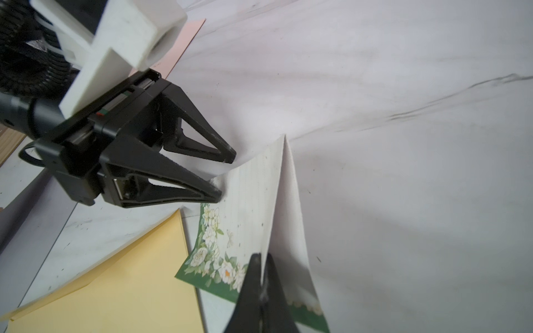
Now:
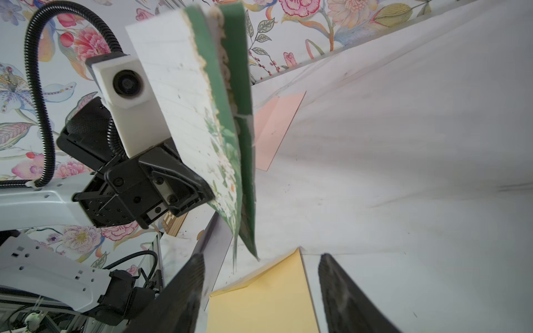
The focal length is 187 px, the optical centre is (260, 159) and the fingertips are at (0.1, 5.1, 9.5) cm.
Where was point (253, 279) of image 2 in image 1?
[98, 270]
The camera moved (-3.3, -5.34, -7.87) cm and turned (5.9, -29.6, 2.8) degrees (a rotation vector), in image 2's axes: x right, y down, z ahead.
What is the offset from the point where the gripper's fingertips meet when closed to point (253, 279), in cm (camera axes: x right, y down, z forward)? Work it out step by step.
In image 1: (98, 270)
Lens distortion: small
With the camera's turn undone = (98, 270) rotated by (-5.9, 29.6, -2.8) degrees = (223, 272)
Shift in x = 223 − 253 = -30 px
Pixels from centre = 223 − 260 = -37 px
Depth = (focal length × move right − pixels from centre × move ahead) / shift = (187 × (-3.3) − (-37) × (-7.87)) / (-30) = (-617.1 − 291.19) / (-30) = -908.29 / (-30) = 30.3 cm
Right of the camera ≈ -1.2 cm
Down from the camera ≈ 18.2 cm
Offset = (right, down, depth) − fingertips = (-1.2, 18.2, 30.3) − (0.1, 5.1, 9.5) = (-1.3, 13.1, 20.8) cm
Is that point where the fingertips would close? no
